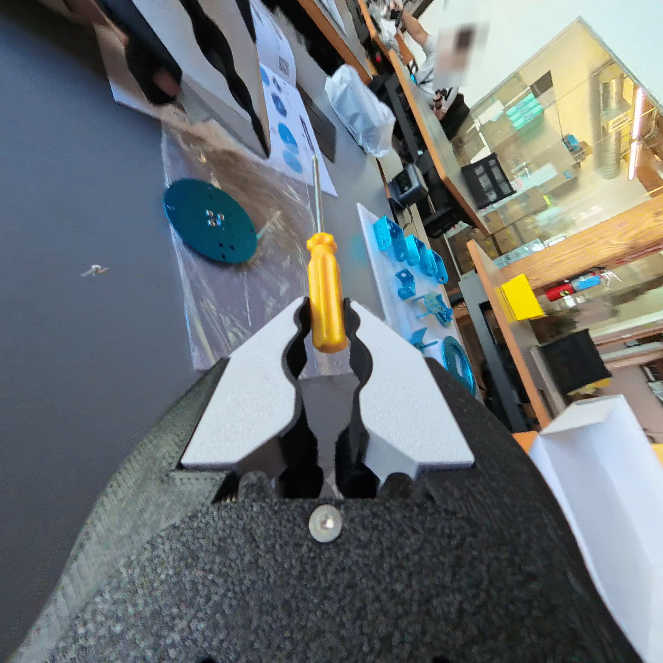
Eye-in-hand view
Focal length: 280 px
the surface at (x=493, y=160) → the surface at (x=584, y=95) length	111.2 inches
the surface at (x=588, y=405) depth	22.3 inches
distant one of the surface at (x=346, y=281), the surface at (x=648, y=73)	the surface at (x=648, y=73)
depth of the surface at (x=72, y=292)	6.1 inches
